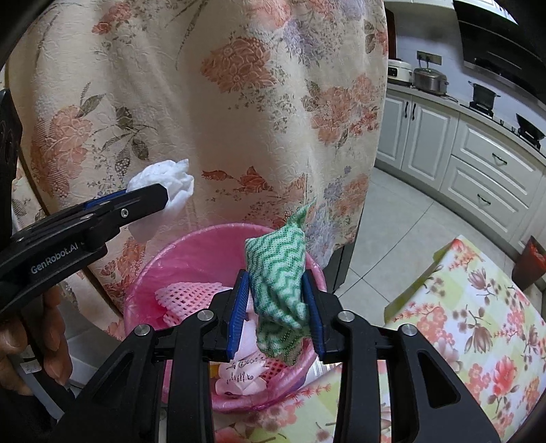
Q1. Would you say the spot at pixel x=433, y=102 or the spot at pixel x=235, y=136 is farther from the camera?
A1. spot at pixel x=433, y=102

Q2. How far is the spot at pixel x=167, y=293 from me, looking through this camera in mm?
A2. 250

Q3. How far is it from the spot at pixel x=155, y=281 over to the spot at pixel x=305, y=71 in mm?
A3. 371

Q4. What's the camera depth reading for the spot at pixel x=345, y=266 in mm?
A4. 784

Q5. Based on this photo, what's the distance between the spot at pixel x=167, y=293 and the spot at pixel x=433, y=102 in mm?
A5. 1706

